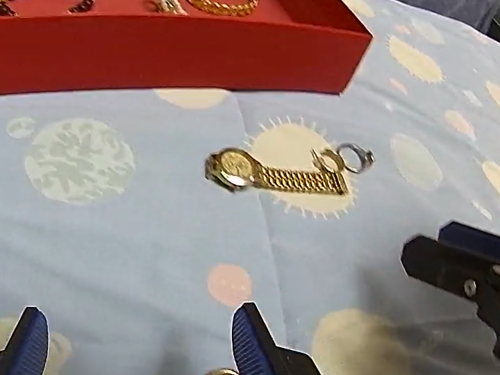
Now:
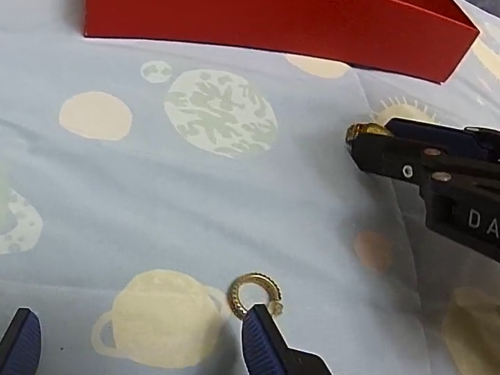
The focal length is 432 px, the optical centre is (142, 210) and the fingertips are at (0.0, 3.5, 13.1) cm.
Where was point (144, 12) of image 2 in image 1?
[9, 71]
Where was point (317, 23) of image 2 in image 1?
[191, 56]
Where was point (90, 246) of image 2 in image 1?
out of view
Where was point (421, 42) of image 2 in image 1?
[312, 57]
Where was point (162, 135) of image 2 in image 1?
[20, 191]
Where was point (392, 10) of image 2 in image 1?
[274, 32]
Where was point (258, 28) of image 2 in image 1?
[129, 69]
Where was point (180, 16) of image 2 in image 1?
[44, 70]
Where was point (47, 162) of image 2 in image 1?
out of view
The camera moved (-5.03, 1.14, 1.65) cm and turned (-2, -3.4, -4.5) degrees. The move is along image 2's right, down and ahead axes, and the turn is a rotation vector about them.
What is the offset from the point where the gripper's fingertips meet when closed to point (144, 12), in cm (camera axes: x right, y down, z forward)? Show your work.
Same point in image 1: (9, 71)
Lens distortion: too large to triangulate
Depth: about 19.1 cm
Right of the camera: about 0.1 cm
Down from the camera: about -9.5 cm
From the fingertips = (right, down, depth) - fingertips = (0.1, -9.5, 19.1) - (0.0, 3.5, 13.1) = (0.1, -13.0, 6.0) cm
Between the fingers? no
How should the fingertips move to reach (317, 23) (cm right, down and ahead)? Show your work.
Same point in image 1: (191, 56)
Lens distortion: too large to triangulate
Depth: about 19.8 cm
Right of the camera: about 9.2 cm
Down from the camera: about -9.9 cm
From the fingertips = (right, down, depth) - fingertips = (9.2, -9.9, 19.8) - (0.0, 3.5, 13.1) = (9.2, -13.4, 6.7) cm
Between the fingers? no
